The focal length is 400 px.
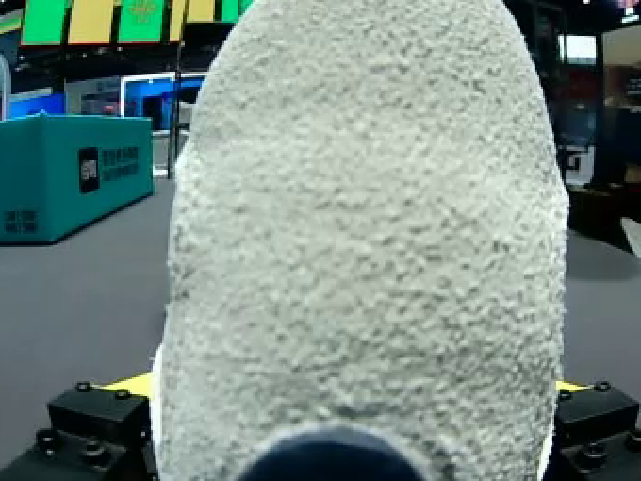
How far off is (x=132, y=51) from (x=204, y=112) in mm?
5556

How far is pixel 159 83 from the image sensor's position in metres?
4.465

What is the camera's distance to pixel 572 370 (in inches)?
6.14

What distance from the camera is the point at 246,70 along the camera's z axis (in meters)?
0.059

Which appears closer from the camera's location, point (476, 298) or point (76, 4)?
point (476, 298)

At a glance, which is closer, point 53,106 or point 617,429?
point 617,429

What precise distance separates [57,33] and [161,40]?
5.566ft

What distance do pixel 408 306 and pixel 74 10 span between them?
619.5 centimetres

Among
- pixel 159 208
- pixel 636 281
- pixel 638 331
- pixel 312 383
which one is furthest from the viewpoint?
pixel 159 208

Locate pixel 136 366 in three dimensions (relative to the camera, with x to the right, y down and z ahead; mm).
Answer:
(-90, 61, 172)

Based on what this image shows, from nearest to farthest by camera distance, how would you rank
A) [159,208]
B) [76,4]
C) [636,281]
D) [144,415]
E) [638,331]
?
1. [144,415]
2. [638,331]
3. [636,281]
4. [159,208]
5. [76,4]

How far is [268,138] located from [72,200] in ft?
1.509

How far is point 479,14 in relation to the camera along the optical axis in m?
0.057

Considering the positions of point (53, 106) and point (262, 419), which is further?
point (53, 106)

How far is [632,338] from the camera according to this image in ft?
0.568

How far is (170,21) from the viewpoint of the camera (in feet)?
14.307

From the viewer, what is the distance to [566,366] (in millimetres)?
160

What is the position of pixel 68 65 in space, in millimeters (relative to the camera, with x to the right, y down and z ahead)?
(-3534, -2328, 4307)

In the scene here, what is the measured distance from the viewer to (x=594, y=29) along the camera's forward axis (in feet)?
10.591

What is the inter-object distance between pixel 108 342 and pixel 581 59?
4941 mm

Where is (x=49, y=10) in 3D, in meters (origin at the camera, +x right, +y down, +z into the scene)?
(-3.942, -3.137, 3.966)

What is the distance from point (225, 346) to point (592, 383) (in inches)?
6.72

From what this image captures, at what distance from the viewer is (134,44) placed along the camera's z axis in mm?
4381
